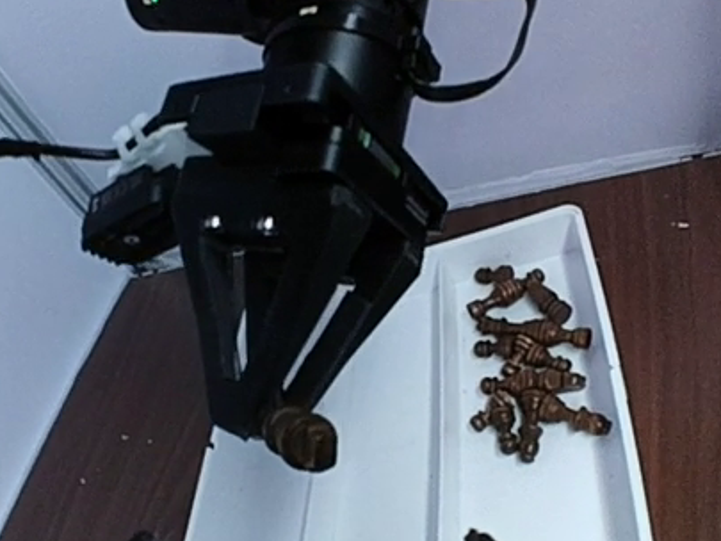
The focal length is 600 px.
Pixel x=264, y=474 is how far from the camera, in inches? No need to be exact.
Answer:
16 inches from the camera.
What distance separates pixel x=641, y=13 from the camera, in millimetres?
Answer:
Close to 405 millimetres.
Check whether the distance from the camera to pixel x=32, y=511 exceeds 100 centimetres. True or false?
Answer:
false
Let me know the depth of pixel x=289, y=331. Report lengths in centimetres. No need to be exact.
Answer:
I'd estimate 17 centimetres.
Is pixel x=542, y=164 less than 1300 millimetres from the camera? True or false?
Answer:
true
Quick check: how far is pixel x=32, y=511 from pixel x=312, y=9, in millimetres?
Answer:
roughly 520 millimetres
